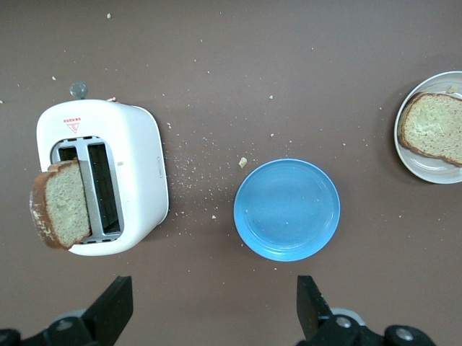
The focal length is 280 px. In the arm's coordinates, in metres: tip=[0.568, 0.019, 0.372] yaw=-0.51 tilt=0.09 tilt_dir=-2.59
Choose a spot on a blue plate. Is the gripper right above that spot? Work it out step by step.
Blue plate: at (286, 209)
Going straight down, the gripper lands at: (236, 175)
Gap right in the image ≈ 0.096 m
Gap up in the image ≈ -0.067 m
Image right, in the arm's axes = (cos(yaw), sin(yaw)) = (cos(-0.51), sin(-0.51)) = (0.873, -0.488)
Image up, in the arm's axes = (-sin(yaw), cos(yaw)) = (0.488, 0.873)
Move = gap right · image right + gap up · image up = 0.096 · (0.873, -0.488) + (-0.067) · (0.488, 0.873) = (0.051, -0.105) m
New position = tip + move = (0.568, 0.019) + (0.051, -0.105) = (0.619, -0.086) m
Length of the move = √(0.051² + (-0.105)²) = 0.117 m
Lined up (within 0.02 m)? 0.117 ≥ 0.02, so no
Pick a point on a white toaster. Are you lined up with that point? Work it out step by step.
White toaster: at (131, 159)
Going straight down, the gripper lands at: (236, 175)
Gap right in the image ≈ -0.140 m
Gap up in the image ≈ 0.050 m
Image right, in the arm's axes = (cos(yaw), sin(yaw)) = (cos(-0.51), sin(-0.51)) = (0.873, -0.488)
Image up, in the arm's axes = (-sin(yaw), cos(yaw)) = (0.488, 0.873)
Move = gap right · image right + gap up · image up = -0.140 · (0.873, -0.488) + 0.050 · (0.488, 0.873) = (-0.098, 0.112) m
New position = tip + move = (0.568, 0.019) + (-0.098, 0.112) = (0.470, 0.131) m
Length of the move = √((-0.098)² + 0.112²) = 0.149 m
Lined up (within 0.02 m)? 0.149 ≥ 0.02, so no
